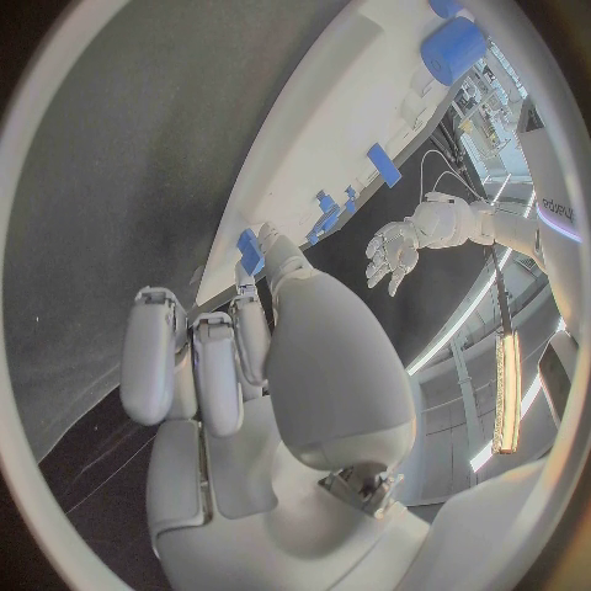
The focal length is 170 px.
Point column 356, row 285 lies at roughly 40.4 in from the camera.
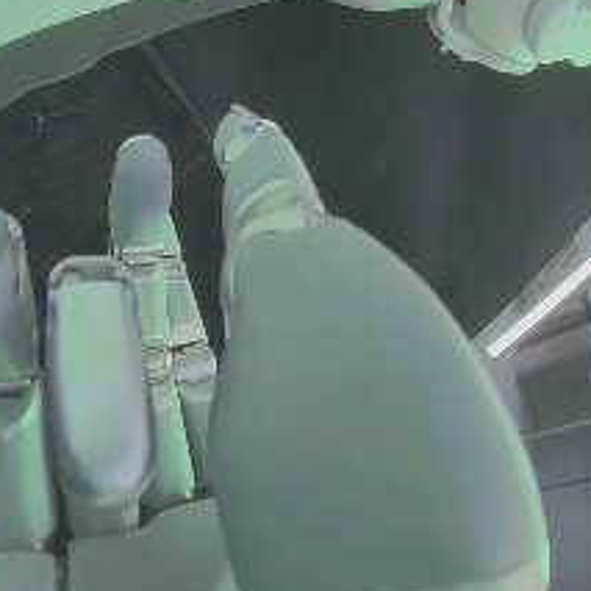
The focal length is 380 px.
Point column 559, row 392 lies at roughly 96.5 in from the camera.
